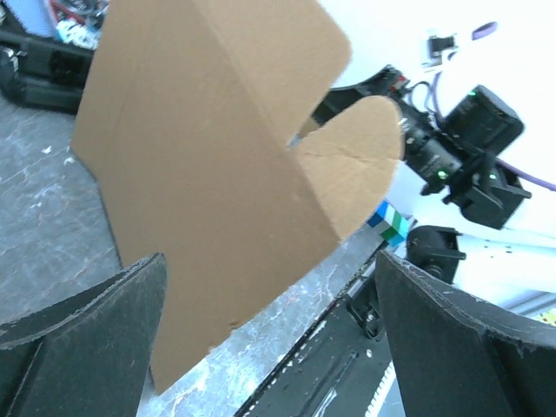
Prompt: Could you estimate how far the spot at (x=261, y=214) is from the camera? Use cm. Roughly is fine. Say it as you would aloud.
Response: Twenty-one centimetres.

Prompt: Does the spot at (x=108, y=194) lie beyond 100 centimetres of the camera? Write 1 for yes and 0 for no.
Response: 0

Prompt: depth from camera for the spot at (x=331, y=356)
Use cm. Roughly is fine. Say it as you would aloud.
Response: Forty-nine centimetres.

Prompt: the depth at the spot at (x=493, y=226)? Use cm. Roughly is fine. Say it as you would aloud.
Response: Forty-six centimetres.

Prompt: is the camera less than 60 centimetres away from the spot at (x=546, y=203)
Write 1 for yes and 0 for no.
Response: 1

